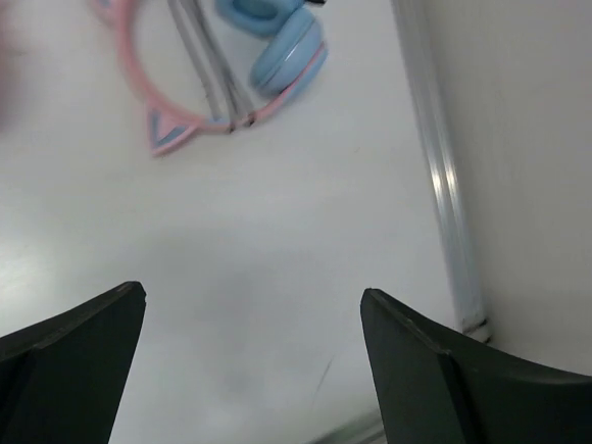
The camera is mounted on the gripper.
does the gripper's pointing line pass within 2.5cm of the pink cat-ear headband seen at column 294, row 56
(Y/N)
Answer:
N
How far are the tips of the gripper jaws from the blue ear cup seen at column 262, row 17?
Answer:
36.8cm
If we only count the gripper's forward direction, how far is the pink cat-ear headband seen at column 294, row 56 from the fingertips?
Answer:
29.8cm
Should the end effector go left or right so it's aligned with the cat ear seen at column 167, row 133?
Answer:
left
